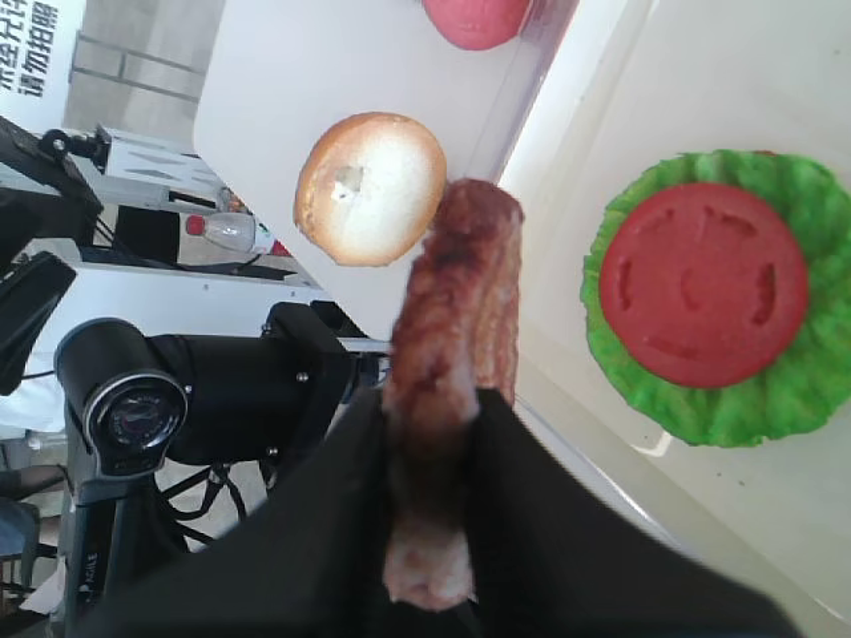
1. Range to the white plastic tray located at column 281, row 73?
23.4 inches
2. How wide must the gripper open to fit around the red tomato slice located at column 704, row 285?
3.3 inches
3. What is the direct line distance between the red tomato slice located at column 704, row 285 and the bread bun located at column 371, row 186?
7.6 inches
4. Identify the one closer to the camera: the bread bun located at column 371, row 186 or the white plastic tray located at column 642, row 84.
the white plastic tray
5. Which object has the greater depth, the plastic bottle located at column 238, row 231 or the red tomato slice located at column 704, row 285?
the plastic bottle
